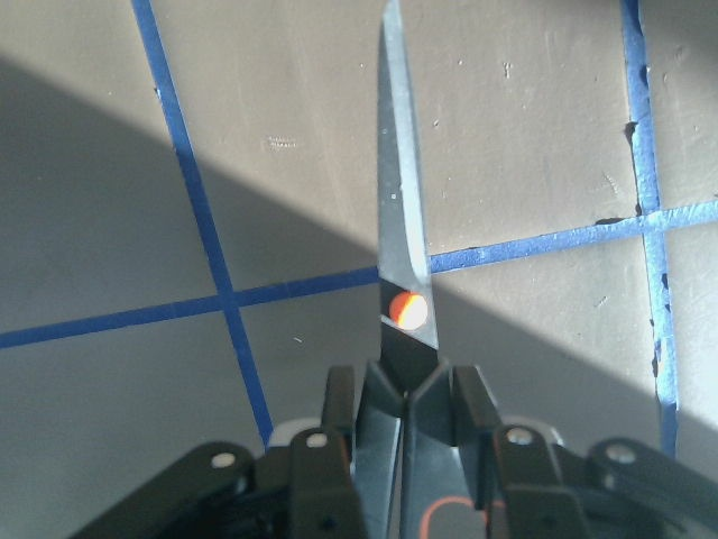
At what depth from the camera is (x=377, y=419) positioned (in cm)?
13.9

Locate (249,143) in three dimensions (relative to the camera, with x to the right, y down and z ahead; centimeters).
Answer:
(-6.4, -6.8, 28.5)

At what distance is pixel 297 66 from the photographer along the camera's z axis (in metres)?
0.272

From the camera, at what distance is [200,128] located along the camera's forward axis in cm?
28.6

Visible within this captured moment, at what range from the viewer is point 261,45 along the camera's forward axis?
0.890 feet

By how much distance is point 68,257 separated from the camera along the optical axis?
313mm

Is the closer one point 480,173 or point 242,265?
point 480,173

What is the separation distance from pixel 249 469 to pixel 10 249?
29.1cm

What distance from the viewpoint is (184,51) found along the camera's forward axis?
0.904 feet

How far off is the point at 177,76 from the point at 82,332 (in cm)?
16.7

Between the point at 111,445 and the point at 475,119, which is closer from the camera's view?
the point at 475,119

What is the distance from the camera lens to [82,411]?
0.340 m

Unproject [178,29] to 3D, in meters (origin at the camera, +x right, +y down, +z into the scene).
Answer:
(-0.099, -0.124, 0.273)

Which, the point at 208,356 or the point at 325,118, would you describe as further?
the point at 208,356

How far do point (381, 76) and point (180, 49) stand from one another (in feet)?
0.567

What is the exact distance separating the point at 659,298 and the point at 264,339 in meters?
0.225

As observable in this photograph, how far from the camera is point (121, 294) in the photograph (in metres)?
0.316

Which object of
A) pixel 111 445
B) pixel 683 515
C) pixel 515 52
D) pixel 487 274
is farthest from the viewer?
pixel 111 445

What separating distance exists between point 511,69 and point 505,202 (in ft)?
0.221

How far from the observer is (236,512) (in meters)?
0.099

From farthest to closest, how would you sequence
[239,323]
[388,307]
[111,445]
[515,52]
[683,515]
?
[111,445]
[239,323]
[515,52]
[388,307]
[683,515]

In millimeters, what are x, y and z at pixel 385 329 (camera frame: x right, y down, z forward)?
(5, 17, 146)
